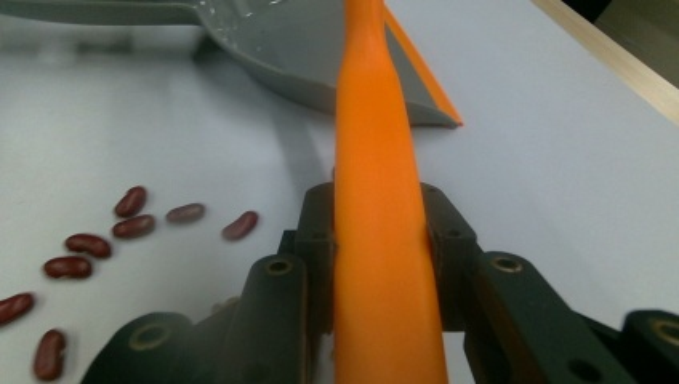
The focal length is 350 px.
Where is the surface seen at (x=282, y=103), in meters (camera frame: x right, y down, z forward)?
(-0.033, -0.052, 0.206)

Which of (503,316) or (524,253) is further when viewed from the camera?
(524,253)

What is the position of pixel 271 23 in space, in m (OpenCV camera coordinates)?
(-0.049, -0.123, 0.254)

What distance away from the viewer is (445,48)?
0.902ft

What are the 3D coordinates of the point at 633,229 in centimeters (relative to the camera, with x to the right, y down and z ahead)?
(15.6, 2.0, 18.3)

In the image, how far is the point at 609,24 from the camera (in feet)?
3.898

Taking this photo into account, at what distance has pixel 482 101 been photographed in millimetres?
236

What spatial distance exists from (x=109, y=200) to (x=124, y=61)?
0.107 meters

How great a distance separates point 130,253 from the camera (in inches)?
5.42

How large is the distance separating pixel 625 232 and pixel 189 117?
23.9cm

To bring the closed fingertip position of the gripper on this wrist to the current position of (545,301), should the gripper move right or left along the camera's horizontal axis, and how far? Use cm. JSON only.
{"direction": "right", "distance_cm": 2.6}

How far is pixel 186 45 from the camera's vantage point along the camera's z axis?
0.752 feet

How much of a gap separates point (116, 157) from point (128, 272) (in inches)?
2.49

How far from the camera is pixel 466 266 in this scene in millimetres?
75

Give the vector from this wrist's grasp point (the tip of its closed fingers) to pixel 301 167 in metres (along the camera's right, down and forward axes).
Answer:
(-0.028, -0.019, 0.066)

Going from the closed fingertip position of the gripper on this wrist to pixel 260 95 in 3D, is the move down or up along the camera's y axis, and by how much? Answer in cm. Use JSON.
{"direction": "up", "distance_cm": 6.4}

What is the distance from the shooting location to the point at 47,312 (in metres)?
0.121

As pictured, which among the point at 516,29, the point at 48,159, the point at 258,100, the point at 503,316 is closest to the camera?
the point at 503,316

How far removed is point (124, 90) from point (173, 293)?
12.9cm

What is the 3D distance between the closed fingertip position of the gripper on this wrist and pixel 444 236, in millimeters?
40

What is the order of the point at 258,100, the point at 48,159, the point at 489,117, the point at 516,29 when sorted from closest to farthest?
the point at 48,159 → the point at 258,100 → the point at 489,117 → the point at 516,29

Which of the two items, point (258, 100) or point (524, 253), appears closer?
point (524, 253)

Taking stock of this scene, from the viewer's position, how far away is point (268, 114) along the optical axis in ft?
0.653

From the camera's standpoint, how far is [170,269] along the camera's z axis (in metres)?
0.136

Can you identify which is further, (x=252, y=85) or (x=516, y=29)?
(x=516, y=29)

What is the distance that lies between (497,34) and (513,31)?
21mm

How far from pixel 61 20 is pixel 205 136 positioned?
0.098 m
